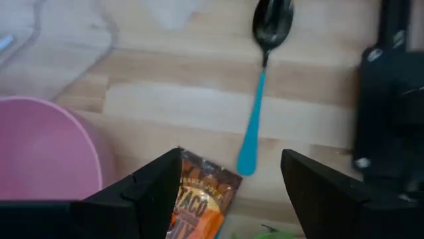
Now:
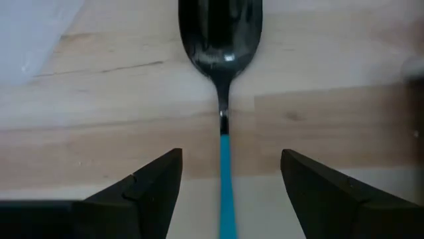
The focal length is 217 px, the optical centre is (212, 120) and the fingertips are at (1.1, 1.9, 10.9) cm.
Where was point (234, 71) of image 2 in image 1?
[274, 44]
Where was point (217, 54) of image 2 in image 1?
[268, 35]
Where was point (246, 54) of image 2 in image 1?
[281, 37]
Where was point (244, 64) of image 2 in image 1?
[279, 42]
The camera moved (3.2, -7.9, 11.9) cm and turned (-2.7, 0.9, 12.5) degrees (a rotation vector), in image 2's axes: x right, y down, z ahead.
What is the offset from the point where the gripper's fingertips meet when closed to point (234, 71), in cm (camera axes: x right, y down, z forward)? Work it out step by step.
Same point in image 1: (274, 44)
Lens distortion: small
Corrected for the turn = (274, 44) rotated by (2.7, -0.9, -12.5) degrees = (252, 21)
Parallax in y = 21 - 71 = -50 px
Pixels from centre = 21 - 120 = -99 px
Depth = (focal length × move down - pixels from centre × move ahead) / parallax = (217 × (-7.9) - (-99) × 11.9) / (-50) = (-1714.3 - (-1178.1)) / (-50) = -536.2 / (-50) = 10.7 cm
Right of the camera = (x - centre x) × depth / focal length = (234 - 212) × 10.7 / 217 = 1.1 cm
Down from the camera = (y - centre y) × depth / focal length = (71 - 120) × 10.7 / 217 = -2.4 cm
From the fingertips = (right, down, depth) - fingertips = (1.1, -2.4, 10.7) - (1.1, 1.9, 10.9) = (0.0, -4.3, -0.2) cm
If I closed now, would that point be between the fingertips? no
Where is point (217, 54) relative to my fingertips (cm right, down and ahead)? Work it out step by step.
Same point in image 1: (268, 35)
Lens distortion: small
Corrected for the turn = (268, 35) rotated by (2.7, -0.9, -12.5) degrees = (244, 13)
Parallax in y = 13 - 54 = -41 px
Pixels from centre = 13 - 120 = -107 px
Depth = (focal length × move down - pixels from centre × move ahead) / parallax = (217 × (-7.9) - (-107) × 11.9) / (-41) = (-1714.3 - (-1273.3)) / (-41) = -441 / (-41) = 10.8 cm
Right of the camera = (x - centre x) × depth / focal length = (217 - 212) × 10.8 / 217 = 0.2 cm
Down from the camera = (y - centre y) × depth / focal length = (54 - 120) × 10.8 / 217 = -3.3 cm
From the fingertips = (right, down, depth) - fingertips = (0.2, -3.3, 10.8) - (1.1, 1.9, 10.9) = (-0.9, -5.2, -0.1) cm
If I closed now, would that point be between the fingertips? no
